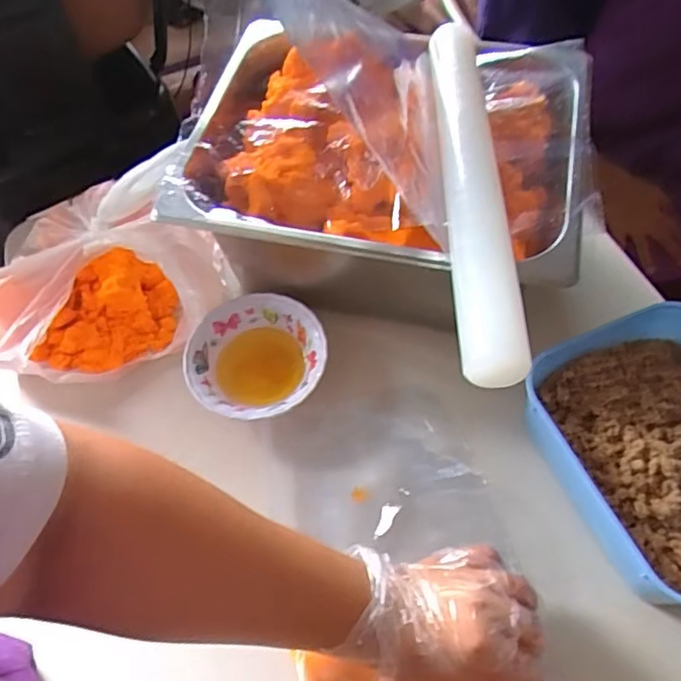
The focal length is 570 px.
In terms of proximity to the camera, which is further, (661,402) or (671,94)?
(671,94)

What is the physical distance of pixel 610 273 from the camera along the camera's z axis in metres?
0.42

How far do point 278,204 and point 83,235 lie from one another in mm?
197

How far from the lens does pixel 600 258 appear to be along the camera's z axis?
16.31 inches

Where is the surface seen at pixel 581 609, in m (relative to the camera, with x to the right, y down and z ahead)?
(0.172, 0.192, 0.412)

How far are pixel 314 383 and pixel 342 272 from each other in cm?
10.5

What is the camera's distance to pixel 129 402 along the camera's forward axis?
51.8 cm

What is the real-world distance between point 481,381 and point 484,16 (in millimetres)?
606

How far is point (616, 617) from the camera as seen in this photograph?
1.333ft

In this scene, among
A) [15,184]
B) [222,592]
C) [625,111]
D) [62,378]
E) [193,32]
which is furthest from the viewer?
[193,32]

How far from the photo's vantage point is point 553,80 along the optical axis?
48.0cm

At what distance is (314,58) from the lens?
1.593 ft

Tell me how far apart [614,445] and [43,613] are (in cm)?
38.9

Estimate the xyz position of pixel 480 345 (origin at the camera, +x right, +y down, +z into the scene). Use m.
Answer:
(0.082, 0.003, 0.335)

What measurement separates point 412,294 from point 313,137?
15.9 centimetres

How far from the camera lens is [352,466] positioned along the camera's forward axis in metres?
0.48

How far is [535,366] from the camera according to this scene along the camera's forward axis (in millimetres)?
450

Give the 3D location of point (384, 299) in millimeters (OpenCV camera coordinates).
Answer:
(41, -38, 529)

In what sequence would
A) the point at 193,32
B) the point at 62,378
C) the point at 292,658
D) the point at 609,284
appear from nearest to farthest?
1. the point at 292,658
2. the point at 609,284
3. the point at 62,378
4. the point at 193,32

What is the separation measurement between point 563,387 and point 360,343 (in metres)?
0.19

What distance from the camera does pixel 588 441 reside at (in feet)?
1.43

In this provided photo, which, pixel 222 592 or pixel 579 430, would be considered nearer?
pixel 222 592
